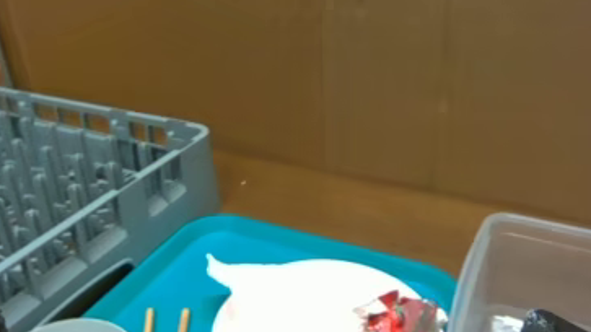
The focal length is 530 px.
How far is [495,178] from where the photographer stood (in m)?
0.631

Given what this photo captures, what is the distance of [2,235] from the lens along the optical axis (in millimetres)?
548

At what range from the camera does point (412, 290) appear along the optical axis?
0.503m

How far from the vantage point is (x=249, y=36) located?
0.694 m

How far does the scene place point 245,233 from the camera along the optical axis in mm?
588

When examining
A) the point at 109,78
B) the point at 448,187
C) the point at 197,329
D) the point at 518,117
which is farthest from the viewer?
the point at 109,78

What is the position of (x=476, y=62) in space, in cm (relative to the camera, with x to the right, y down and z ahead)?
(19.6, -11.3, 58.4)

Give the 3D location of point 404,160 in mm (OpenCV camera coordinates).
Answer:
(135, -8, 673)

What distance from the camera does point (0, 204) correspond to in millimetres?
548

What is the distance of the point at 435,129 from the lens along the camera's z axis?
637mm

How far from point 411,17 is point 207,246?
1.111ft

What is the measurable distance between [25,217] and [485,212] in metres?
0.533

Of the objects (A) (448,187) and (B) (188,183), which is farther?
(A) (448,187)

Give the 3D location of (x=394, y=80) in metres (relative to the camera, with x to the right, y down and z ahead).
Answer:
(0.117, -0.102, 0.632)

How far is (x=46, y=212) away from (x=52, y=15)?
45.1cm

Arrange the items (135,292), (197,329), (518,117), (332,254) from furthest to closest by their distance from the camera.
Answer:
(518,117) > (332,254) > (135,292) > (197,329)

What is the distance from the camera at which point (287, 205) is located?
2.156ft

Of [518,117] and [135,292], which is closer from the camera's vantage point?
[135,292]

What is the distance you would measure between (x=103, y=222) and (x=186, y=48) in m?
0.351

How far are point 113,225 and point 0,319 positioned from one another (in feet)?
1.410

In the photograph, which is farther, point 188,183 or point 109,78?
point 109,78

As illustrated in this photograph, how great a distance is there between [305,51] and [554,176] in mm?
321

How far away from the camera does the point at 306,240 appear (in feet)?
1.845
